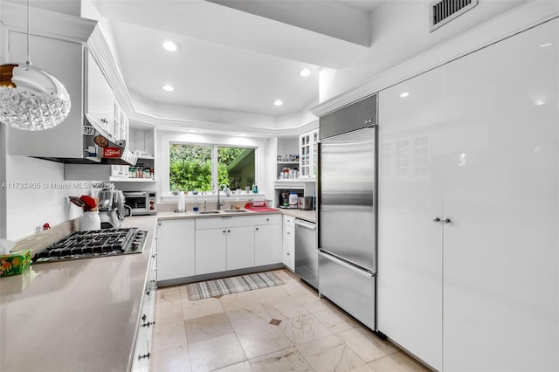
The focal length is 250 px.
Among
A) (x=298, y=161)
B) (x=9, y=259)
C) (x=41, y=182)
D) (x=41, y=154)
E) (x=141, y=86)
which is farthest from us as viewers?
(x=298, y=161)

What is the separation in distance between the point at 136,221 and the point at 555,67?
3505 mm

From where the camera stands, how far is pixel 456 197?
147 centimetres

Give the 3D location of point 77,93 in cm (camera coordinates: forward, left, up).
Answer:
(138, 112, 52)

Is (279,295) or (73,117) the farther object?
(279,295)

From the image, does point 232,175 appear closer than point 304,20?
No

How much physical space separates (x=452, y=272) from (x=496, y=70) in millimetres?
1139

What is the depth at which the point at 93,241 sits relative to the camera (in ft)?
5.39

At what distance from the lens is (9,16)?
1.22 metres

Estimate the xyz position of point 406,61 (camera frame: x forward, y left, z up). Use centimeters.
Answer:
(170, -87, 85)

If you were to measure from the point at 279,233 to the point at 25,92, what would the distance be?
3.22 meters

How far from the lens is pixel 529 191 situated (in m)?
1.17

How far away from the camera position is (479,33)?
51.9 inches

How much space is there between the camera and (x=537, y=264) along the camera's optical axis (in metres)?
1.15

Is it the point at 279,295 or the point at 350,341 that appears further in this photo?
the point at 279,295

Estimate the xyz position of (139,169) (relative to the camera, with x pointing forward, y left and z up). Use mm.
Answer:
(3529, 1982, 228)

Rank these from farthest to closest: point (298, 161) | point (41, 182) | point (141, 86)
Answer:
point (298, 161)
point (141, 86)
point (41, 182)

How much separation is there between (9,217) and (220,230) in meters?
2.27

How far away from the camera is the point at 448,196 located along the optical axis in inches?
59.6

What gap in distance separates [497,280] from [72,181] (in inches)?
116

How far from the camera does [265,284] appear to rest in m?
3.21

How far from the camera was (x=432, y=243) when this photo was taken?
1.61 metres

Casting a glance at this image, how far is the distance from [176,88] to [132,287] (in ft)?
9.13
